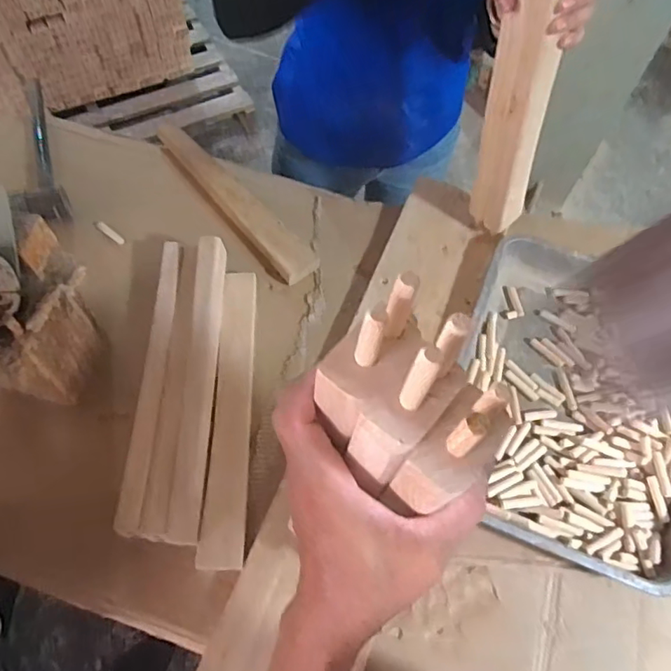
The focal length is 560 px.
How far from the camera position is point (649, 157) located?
193.6 cm

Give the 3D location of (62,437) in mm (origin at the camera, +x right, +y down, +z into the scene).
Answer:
(-325, 122, 656)

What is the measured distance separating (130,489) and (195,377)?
14.3 cm

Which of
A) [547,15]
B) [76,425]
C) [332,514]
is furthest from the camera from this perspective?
[76,425]

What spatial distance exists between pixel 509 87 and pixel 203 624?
642 millimetres

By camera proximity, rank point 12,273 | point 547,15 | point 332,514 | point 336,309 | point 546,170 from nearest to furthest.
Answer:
point 332,514 < point 547,15 < point 12,273 < point 336,309 < point 546,170

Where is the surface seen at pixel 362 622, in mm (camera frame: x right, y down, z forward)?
(14, 151, 296)

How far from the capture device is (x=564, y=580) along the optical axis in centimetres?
62.5

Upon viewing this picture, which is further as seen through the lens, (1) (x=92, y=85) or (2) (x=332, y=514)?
(1) (x=92, y=85)

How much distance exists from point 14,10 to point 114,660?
5.530 feet

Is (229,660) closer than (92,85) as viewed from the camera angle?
Yes

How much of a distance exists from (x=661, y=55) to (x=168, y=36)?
1875 mm

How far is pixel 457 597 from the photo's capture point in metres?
0.611

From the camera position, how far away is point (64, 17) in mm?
1576

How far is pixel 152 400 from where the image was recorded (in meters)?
0.638

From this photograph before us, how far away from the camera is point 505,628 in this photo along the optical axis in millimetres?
598

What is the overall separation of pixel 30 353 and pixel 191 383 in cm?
17.3

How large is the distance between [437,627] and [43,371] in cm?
50.3

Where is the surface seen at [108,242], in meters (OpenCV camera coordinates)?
(-0.324, -0.132, 0.786)

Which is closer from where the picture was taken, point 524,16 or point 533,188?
point 524,16

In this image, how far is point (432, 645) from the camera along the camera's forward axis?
587mm

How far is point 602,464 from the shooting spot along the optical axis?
0.656 m

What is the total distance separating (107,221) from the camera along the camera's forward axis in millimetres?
807
